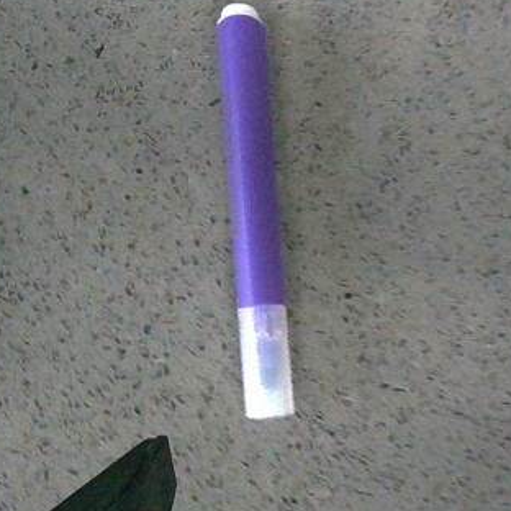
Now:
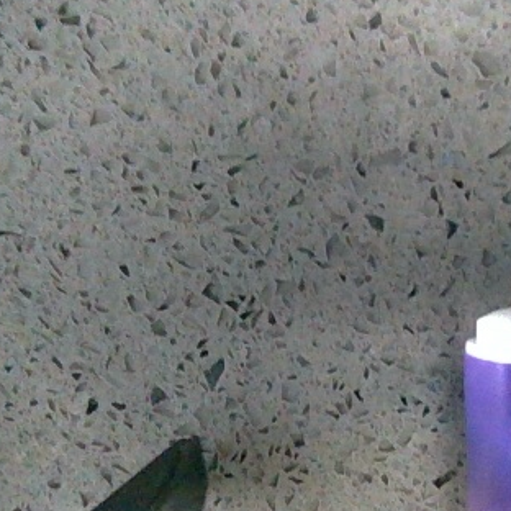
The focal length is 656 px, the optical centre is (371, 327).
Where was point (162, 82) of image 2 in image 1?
out of view
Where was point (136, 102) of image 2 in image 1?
out of view
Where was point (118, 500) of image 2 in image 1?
on the gripper
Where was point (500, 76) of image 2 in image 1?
out of view
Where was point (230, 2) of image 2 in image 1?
out of view
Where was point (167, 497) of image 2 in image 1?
on the gripper
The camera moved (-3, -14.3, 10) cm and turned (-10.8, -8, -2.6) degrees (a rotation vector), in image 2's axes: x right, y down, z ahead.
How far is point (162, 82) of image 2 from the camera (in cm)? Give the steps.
Match in image 1: out of view, so can't triangulate
Depth ≈ 9.6 cm
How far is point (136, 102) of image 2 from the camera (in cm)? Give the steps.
Match in image 1: out of view, so can't triangulate
Depth ≈ 9.7 cm
